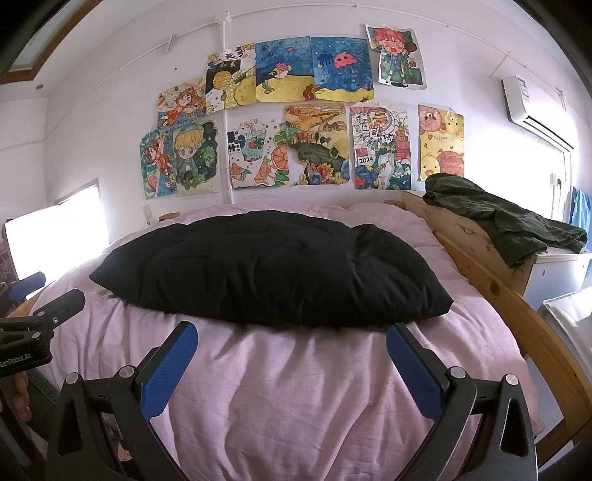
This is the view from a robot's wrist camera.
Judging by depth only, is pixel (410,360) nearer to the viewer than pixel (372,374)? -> yes
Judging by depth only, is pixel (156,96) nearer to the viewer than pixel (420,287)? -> no
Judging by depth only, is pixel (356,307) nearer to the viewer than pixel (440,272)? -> yes
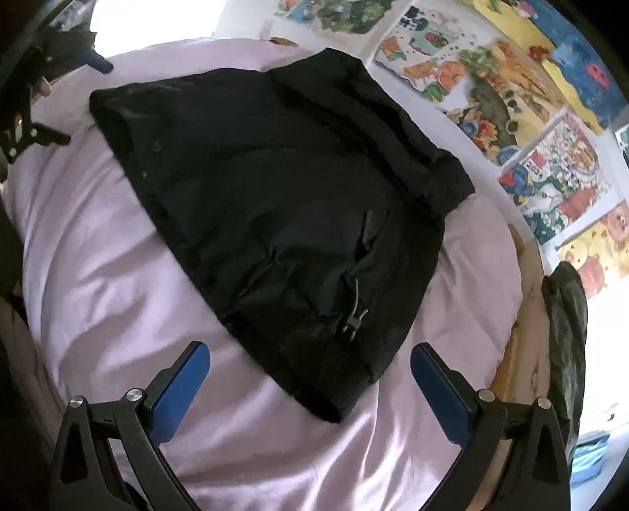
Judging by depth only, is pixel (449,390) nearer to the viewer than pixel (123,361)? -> yes
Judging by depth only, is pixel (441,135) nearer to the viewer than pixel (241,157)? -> no
